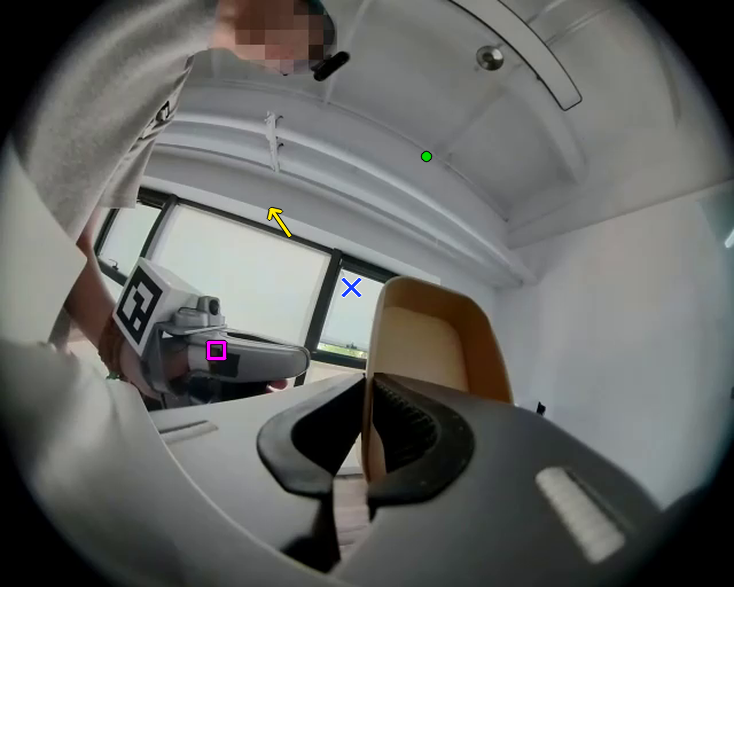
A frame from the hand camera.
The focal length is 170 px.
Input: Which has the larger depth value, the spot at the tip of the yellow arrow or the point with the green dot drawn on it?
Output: the point with the green dot drawn on it
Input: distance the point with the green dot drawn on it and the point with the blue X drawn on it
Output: 1.71 m
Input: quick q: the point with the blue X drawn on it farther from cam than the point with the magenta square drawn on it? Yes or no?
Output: yes
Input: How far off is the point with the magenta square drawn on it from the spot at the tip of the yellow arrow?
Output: 1.24 m
